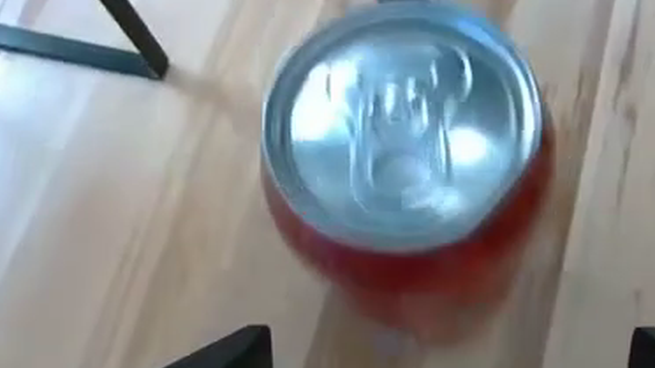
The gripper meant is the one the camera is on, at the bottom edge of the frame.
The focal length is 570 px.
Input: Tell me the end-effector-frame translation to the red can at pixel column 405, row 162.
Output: left by 1.0 centimetres; up by 3.5 centimetres; forward by 1.2 centimetres
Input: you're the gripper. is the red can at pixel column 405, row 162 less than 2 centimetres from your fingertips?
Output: no
